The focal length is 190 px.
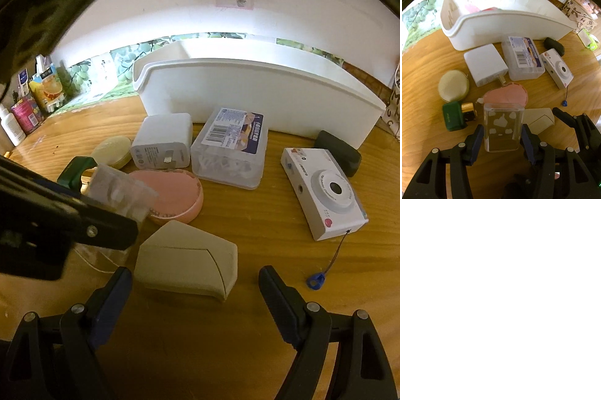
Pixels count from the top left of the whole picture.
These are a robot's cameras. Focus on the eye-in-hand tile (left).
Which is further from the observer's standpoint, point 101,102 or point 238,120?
point 101,102

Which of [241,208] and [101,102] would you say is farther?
[101,102]

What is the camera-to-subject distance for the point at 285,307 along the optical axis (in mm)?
71

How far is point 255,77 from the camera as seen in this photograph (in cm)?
15.3

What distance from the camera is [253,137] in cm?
15.0

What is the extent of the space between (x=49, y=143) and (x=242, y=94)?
0.331 meters

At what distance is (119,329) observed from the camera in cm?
9.8

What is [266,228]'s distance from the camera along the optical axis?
0.450 feet

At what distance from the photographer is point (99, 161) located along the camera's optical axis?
172 mm

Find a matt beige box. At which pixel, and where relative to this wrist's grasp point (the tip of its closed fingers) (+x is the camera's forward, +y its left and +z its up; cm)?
[187,264], offset (-2.4, 0.5, 1.2)

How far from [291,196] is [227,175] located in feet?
0.200

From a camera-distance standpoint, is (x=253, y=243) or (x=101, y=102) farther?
(x=101, y=102)

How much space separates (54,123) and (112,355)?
44.6cm

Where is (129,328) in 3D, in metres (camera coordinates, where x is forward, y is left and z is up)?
(0.099, 0.047, -0.084)

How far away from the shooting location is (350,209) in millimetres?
118

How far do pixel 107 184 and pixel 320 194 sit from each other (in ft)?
0.499

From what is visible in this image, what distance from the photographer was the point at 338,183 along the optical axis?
0.428ft

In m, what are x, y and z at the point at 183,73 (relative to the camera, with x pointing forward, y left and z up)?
(0.161, 0.016, 0.129)
